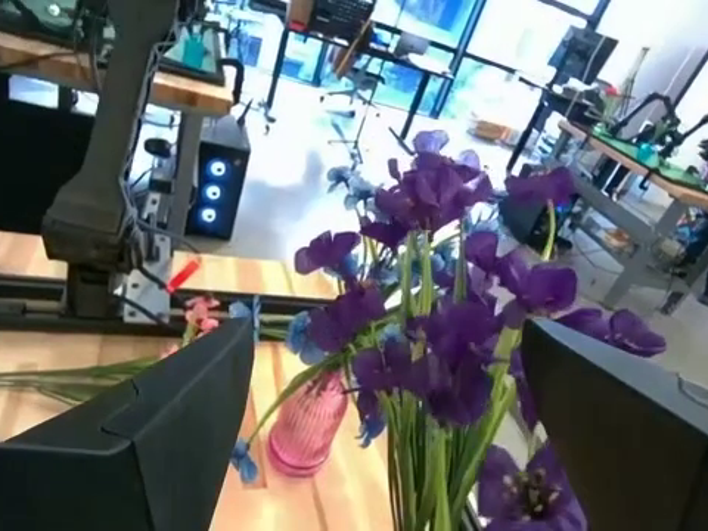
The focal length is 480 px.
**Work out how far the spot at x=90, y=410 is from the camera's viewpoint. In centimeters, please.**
6

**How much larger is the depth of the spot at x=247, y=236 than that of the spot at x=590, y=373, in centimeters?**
231

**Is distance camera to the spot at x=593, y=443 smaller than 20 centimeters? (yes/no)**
Yes

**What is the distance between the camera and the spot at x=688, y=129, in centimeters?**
315

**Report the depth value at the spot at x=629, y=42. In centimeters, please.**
387

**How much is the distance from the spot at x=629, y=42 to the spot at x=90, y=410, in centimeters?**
482

